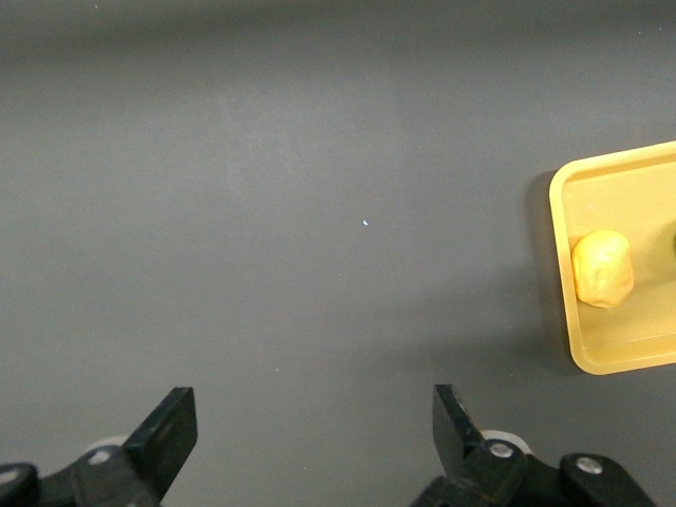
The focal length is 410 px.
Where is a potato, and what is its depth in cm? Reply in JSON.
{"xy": [602, 268], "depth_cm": 46.0}
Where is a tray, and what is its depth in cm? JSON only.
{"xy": [622, 364], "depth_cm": 49.7}
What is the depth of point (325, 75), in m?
0.501
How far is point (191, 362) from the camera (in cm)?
54.3
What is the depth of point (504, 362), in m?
0.528
